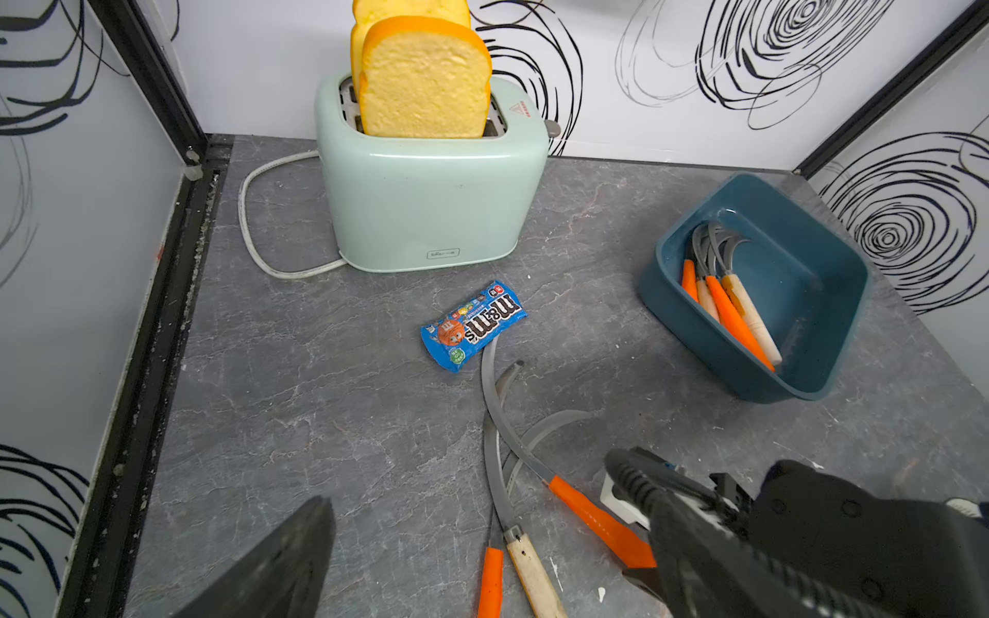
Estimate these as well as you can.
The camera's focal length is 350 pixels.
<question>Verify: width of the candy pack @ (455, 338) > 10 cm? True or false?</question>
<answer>False.</answer>
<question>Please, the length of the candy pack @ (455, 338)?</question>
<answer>Tip to tip, the candy pack @ (455, 338) measures about 12.4 cm.</answer>
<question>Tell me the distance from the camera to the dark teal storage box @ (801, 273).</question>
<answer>The estimated depth of the dark teal storage box @ (801, 273) from the camera is 58.7 cm.</answer>
